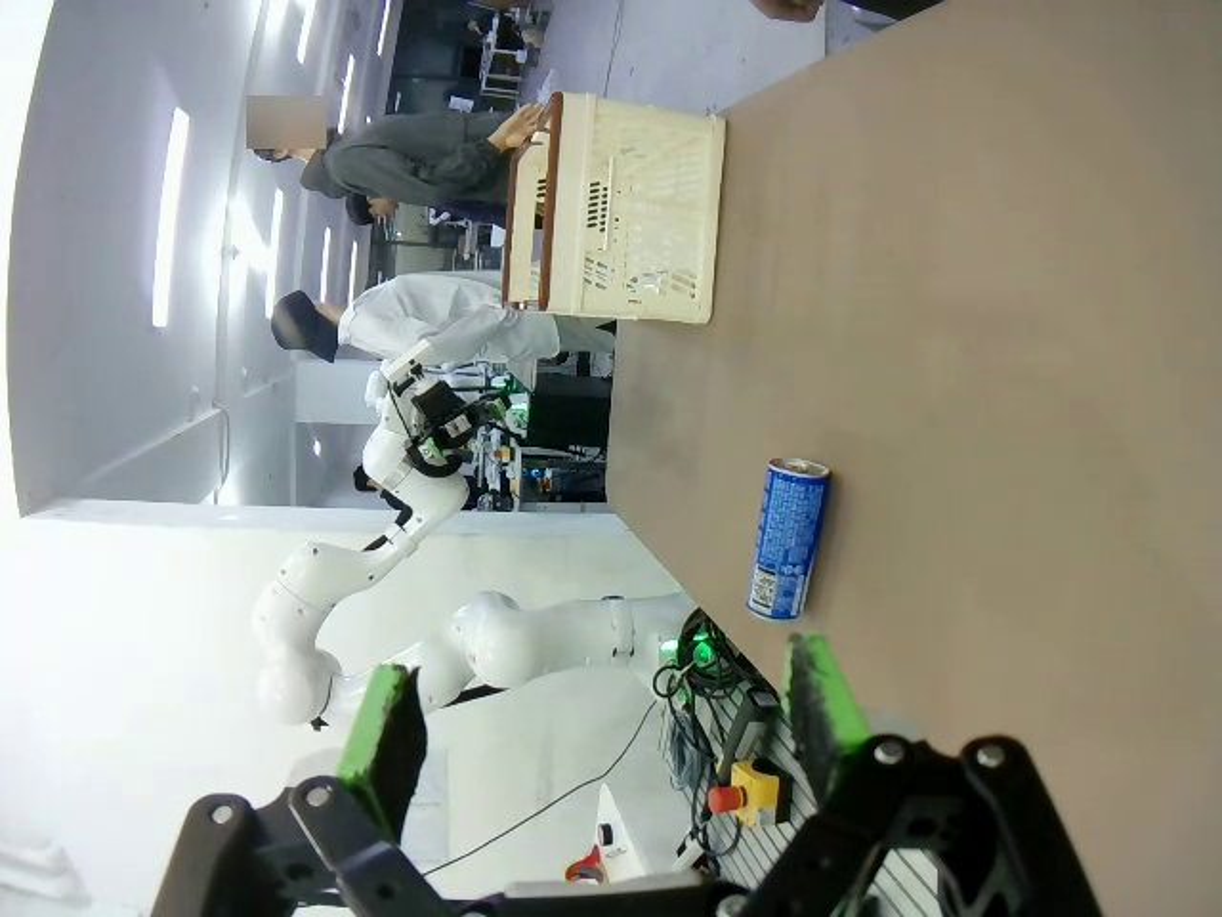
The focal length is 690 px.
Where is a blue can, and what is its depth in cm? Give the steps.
Location: (799, 486)
Edge pixels: (757, 534), (817, 546)
Apparent size = √((817 − 757)² + (546 − 534)²) = 61 px
Actual size ≈ 5.2 cm
Depth = focal length × actual size ÷ apparent size = 690 × 5.2 ÷ 61 = 58.8 cm
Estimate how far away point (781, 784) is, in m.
0.836
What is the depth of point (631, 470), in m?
1.090
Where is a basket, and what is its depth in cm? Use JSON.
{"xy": [617, 180], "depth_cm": 71.8}
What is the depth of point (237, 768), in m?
1.912
